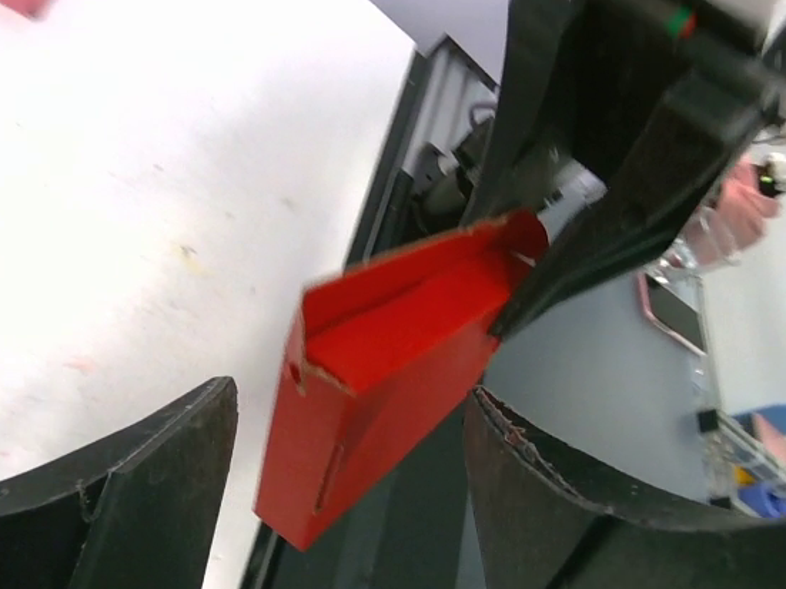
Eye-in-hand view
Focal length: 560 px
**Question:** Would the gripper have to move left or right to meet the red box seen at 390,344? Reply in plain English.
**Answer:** right

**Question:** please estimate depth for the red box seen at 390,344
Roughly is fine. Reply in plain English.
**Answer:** It's about 17 cm away.

